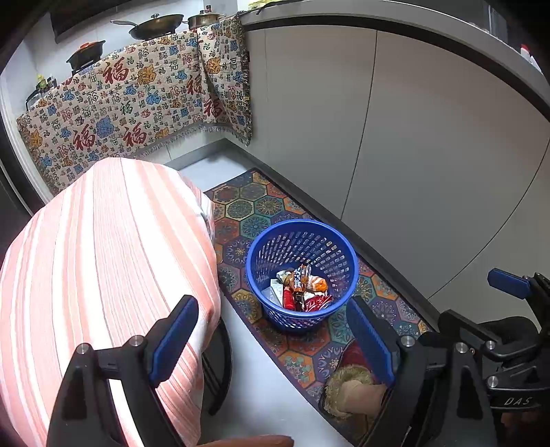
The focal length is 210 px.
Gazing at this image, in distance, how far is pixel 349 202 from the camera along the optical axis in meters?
0.647

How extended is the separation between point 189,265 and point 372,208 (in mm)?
543

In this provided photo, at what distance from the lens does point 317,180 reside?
28.44 inches

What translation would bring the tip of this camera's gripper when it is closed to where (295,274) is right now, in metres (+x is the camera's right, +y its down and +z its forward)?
(0.074, 0.079, 0.501)

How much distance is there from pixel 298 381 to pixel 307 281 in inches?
12.12

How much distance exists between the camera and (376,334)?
2.92 inches

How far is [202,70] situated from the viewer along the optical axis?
74.1cm

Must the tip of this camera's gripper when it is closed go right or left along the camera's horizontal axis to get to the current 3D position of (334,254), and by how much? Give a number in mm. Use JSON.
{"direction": "right", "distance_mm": 171}

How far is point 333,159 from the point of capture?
0.603 metres

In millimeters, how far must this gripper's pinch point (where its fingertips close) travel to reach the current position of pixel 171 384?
125

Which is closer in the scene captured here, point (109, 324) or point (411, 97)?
point (109, 324)

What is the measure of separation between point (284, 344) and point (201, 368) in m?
0.459

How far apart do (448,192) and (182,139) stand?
1198 mm

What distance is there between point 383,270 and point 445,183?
0.406 m

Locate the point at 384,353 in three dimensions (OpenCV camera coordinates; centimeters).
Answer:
(4.3, 4.5, 6.3)

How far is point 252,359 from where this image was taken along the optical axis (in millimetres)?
548

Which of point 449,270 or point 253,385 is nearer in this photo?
point 449,270

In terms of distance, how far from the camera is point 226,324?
2.026 feet

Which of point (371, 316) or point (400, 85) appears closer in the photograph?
point (371, 316)

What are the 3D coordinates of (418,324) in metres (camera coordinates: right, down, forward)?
(0.520, 0.310, 0.565)

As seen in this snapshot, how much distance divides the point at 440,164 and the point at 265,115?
0.660 metres

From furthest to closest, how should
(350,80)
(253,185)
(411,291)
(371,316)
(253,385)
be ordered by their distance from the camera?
(253,185) → (411,291) → (253,385) → (350,80) → (371,316)

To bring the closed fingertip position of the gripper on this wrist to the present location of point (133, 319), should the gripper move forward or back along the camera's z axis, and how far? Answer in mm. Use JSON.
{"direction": "forward", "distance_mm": 41}

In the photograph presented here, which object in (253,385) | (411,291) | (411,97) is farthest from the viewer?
(411,291)

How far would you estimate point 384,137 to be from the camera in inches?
16.43

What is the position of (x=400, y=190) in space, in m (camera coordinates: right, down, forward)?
(0.332, -0.117, 0.458)

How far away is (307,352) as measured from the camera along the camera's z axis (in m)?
0.554
